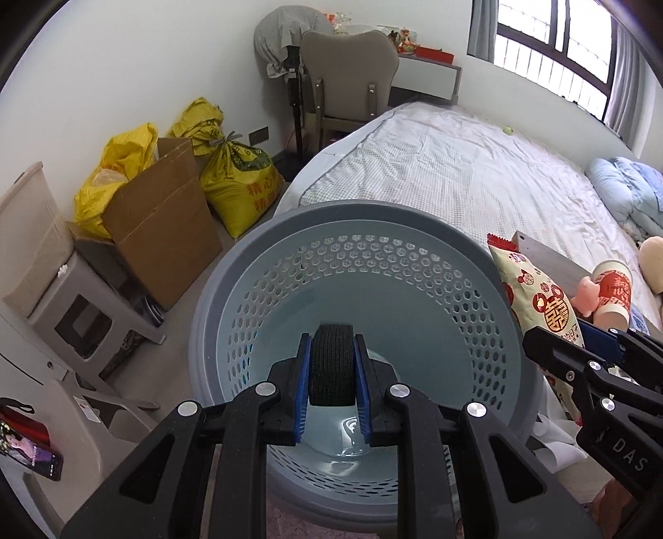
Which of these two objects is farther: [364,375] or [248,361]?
[248,361]

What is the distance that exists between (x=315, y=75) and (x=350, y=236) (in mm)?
1167

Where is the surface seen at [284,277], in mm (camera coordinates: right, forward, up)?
(-47, 252, 0)

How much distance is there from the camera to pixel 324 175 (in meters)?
0.51

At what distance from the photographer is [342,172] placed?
0.51m

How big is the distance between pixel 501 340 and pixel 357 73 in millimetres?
1174

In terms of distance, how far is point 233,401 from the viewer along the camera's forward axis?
7.0 cm

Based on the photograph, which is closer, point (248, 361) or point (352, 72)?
point (248, 361)

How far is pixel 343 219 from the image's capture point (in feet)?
0.80

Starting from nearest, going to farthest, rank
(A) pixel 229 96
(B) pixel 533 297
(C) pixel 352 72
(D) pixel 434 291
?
(B) pixel 533 297, (D) pixel 434 291, (C) pixel 352 72, (A) pixel 229 96

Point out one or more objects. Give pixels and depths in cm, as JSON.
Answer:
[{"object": "black roll", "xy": [332, 365], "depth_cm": 10.5}]

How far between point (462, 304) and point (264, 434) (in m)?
0.24

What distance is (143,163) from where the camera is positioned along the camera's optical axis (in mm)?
544

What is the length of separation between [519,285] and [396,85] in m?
1.38

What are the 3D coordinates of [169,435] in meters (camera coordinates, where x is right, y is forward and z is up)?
(-0.046, 0.051, -0.045)

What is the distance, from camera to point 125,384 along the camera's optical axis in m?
0.67

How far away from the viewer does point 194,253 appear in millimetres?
925

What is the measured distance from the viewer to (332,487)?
123 mm
